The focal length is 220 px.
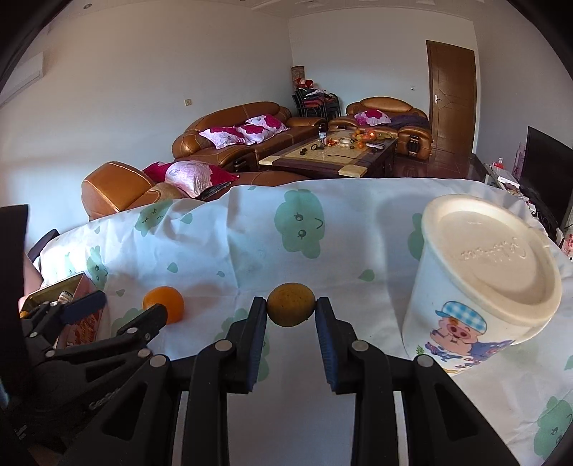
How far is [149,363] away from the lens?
60mm

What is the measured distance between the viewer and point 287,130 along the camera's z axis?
270.3 centimetres

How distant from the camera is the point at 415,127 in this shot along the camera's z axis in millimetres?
2311

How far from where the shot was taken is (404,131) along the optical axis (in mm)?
2348

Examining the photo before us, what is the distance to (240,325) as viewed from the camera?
0.299 feet

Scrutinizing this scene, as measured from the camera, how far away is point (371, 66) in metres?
2.662

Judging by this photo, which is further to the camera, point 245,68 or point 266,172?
point 245,68

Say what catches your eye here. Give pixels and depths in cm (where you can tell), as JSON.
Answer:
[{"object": "white lidded cup", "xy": [483, 269]}, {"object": "small brownish-yellow round fruit", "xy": [291, 304], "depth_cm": 11.4}]

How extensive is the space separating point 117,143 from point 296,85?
3.163 metres

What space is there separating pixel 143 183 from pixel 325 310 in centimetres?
125.8

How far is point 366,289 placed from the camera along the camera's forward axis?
0.584 feet

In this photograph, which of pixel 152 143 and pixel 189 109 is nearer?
pixel 152 143

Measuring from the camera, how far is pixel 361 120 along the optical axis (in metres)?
2.726

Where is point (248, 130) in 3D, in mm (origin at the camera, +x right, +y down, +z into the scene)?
(-482, -1365, 2301)

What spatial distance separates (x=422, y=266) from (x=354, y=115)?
370.3cm

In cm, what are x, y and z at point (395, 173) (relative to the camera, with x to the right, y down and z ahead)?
(125.9, -86.5, 228.5)

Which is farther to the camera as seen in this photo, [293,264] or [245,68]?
[245,68]

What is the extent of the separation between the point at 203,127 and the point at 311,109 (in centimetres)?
201.3
